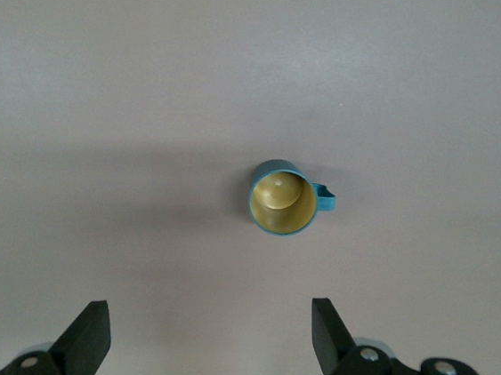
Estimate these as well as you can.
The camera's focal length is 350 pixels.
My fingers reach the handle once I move 12.6 cm right, 0.6 cm up and 25.1 cm forward.
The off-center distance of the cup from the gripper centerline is 9.0 cm right.
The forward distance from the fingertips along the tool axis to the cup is 33.2 cm.
